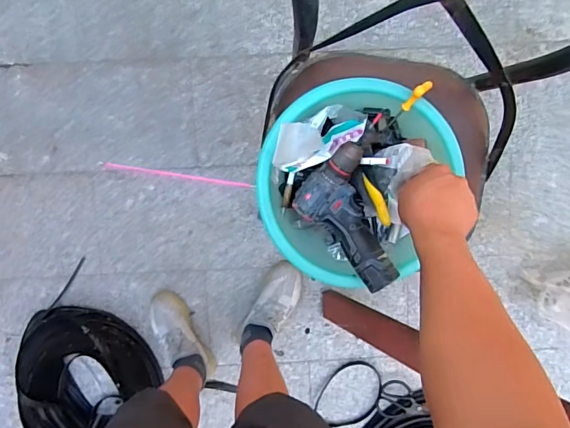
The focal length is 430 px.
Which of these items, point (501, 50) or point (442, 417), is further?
point (501, 50)

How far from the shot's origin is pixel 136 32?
1.167 meters

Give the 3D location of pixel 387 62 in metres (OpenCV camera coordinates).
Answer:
(0.186, -0.273, 0.786)

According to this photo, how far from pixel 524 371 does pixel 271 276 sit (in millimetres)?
916

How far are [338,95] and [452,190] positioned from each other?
24.2cm

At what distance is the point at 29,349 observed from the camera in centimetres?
117.3

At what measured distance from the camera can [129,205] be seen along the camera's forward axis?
1223 mm

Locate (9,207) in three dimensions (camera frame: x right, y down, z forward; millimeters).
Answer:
(-765, -18, 1205)

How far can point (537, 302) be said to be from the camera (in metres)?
1.247

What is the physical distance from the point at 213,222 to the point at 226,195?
8.6cm

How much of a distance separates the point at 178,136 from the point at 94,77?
272 millimetres

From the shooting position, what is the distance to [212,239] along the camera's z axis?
1.243 m

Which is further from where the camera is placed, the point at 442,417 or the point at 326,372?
the point at 326,372

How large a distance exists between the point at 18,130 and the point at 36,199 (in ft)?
0.637

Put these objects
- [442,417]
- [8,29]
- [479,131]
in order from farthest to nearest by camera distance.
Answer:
[8,29]
[479,131]
[442,417]

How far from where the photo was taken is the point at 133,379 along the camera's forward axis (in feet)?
3.882

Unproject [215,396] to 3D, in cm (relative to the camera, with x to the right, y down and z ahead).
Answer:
(-20.8, 54.6, 130.7)

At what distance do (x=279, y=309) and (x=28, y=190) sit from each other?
0.766 meters

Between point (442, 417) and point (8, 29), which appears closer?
point (442, 417)

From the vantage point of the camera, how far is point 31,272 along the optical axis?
1.233 m

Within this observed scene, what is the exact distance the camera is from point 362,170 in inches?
26.74

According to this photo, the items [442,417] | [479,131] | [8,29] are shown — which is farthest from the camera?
[8,29]

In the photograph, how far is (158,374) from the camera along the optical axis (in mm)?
1243
